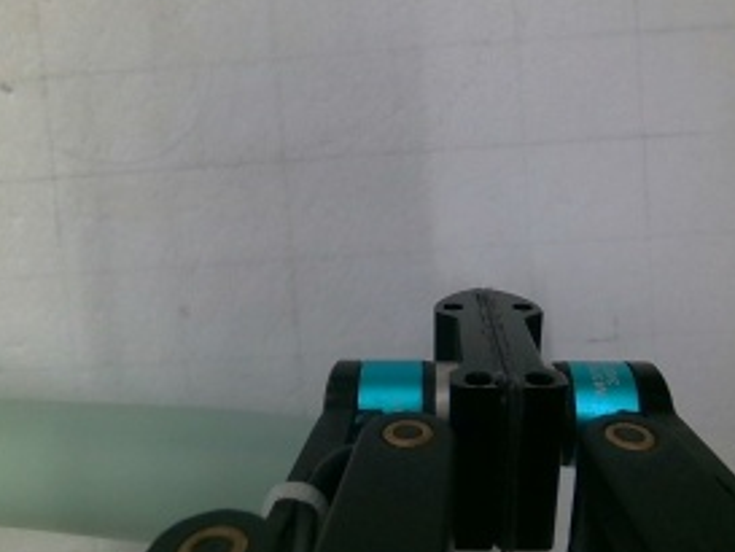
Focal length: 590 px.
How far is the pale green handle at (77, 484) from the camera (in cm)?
12.8
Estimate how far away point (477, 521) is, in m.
0.074
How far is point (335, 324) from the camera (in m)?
0.119
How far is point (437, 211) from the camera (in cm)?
11.7
